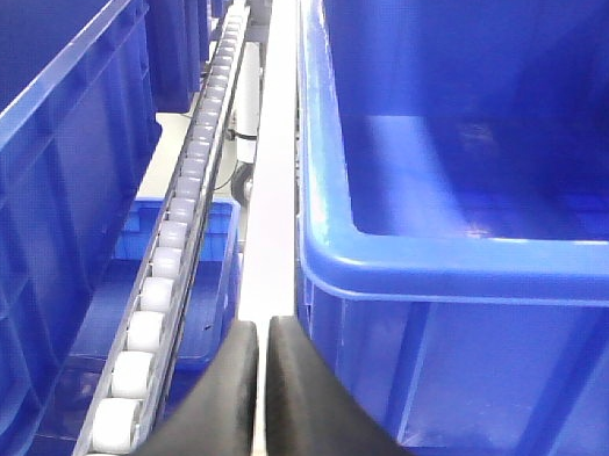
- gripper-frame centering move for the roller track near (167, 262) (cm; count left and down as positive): 6.4, 10.7
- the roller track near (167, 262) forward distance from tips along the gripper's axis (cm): 25.6
